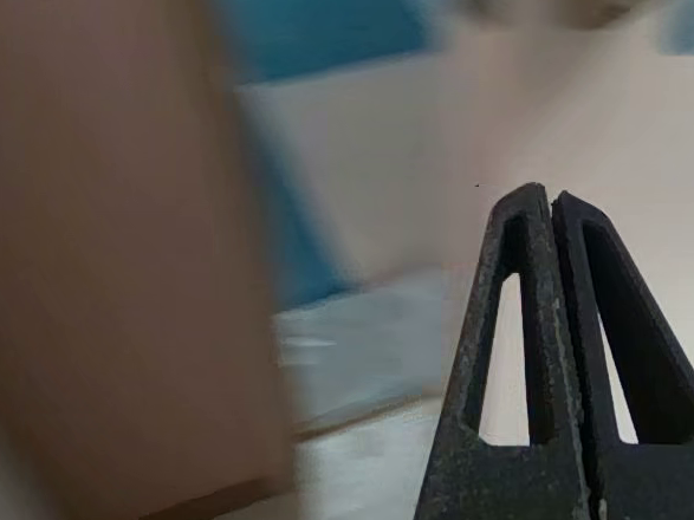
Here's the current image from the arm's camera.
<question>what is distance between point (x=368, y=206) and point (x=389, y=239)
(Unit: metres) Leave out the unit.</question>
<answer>0.10</answer>
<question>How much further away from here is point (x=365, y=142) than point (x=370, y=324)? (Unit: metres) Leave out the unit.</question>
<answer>0.33</answer>
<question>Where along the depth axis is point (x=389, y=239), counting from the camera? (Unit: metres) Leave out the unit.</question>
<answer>1.58</answer>
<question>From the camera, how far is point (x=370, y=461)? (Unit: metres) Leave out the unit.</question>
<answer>1.29</answer>
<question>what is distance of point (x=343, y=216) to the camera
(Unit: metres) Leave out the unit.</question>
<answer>1.63</answer>
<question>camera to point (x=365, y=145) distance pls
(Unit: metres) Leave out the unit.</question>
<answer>1.77</answer>
